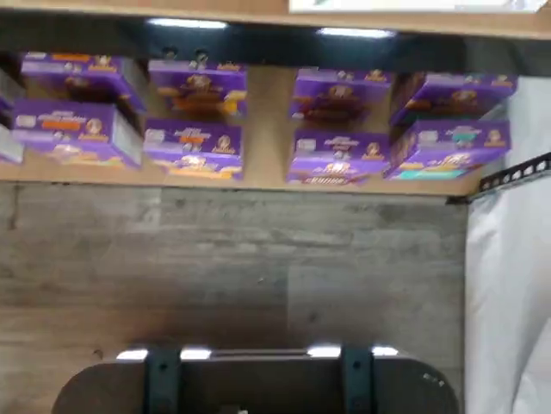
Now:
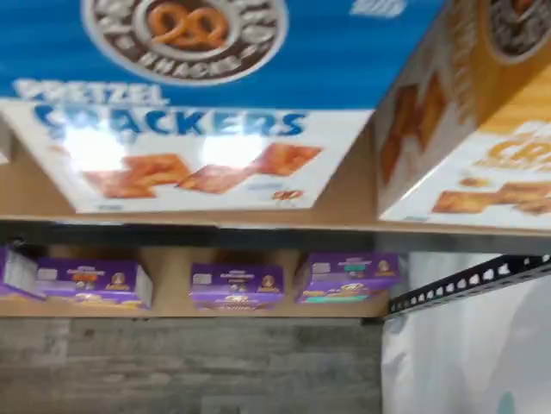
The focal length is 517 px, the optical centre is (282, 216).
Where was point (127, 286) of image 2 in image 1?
[233, 150]
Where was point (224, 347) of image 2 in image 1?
[309, 221]
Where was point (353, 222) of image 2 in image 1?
out of view
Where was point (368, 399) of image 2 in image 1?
[450, 275]
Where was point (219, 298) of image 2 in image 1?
[320, 166]
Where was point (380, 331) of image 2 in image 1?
[467, 211]
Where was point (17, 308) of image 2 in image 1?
[113, 175]
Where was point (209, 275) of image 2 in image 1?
[314, 141]
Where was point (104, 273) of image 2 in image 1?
[210, 136]
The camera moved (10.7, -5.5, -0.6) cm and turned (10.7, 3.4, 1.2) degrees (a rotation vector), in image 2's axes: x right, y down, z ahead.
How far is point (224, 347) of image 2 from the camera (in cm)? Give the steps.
In image 1: (309, 221)
Lens distortion: small
With the camera's turn undone = (309, 221) rotated by (-10.7, -3.4, -1.2) degrees = (280, 319)
Parallax in x = 280 − 224 = 56 px
Pixels from centre = 280 − 282 = -2 px
Depth = (focal length × move right − pixels from centre × move ahead) ÷ parallax = (517 × 10.7 − (-2) × (-0.6)) ÷ 56 = (5531.9 − 1.2) ÷ 56 = 5530.7 ÷ 56 = 98.8 cm
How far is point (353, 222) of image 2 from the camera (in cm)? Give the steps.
In image 1: out of view, so can't triangulate
Depth by eye ≈ 33.0 cm
